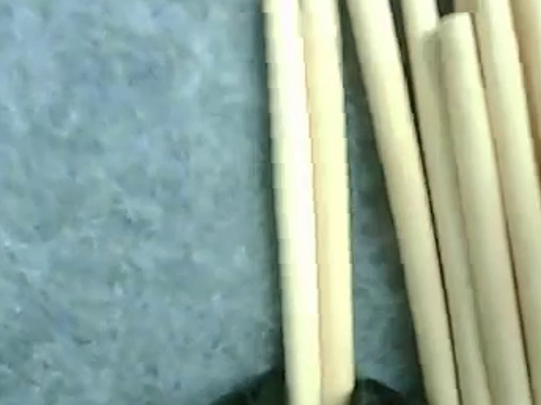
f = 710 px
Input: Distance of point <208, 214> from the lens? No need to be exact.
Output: about 11 cm
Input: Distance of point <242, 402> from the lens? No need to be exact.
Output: about 11 cm
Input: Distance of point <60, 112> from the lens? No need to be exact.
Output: about 11 cm
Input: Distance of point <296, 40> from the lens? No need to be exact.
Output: about 10 cm
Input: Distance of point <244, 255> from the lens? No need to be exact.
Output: about 11 cm
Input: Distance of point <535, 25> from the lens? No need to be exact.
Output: about 10 cm
